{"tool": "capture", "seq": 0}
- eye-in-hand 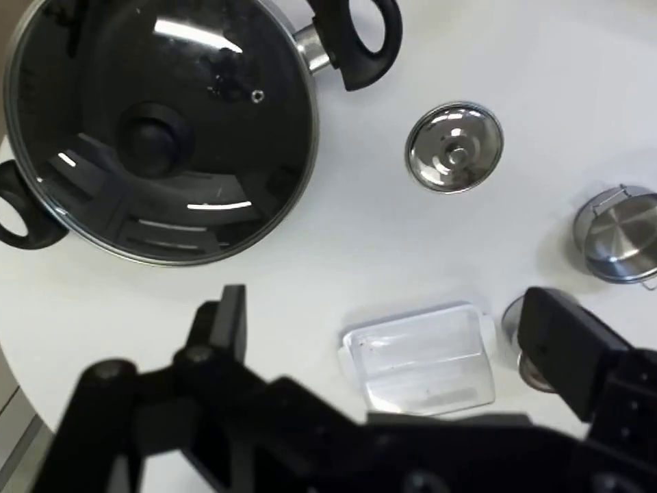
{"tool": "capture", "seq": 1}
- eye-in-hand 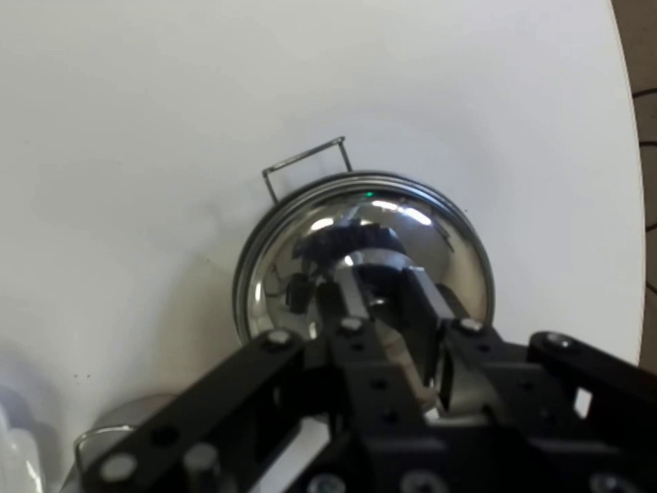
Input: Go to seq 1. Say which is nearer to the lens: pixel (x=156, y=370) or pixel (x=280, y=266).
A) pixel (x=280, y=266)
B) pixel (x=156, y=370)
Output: A)
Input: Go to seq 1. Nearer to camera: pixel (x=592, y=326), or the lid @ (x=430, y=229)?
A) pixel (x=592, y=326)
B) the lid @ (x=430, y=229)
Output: B)
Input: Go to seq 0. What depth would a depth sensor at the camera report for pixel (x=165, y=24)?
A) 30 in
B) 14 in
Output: B)
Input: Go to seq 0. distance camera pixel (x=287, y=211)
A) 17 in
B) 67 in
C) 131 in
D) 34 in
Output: A)
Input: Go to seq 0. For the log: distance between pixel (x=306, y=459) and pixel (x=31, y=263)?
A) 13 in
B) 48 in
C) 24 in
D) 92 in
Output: C)
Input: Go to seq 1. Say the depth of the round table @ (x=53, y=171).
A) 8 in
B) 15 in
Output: A)
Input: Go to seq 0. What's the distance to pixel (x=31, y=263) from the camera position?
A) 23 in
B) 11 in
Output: A)
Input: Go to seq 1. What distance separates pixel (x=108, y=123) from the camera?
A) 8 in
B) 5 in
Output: A)
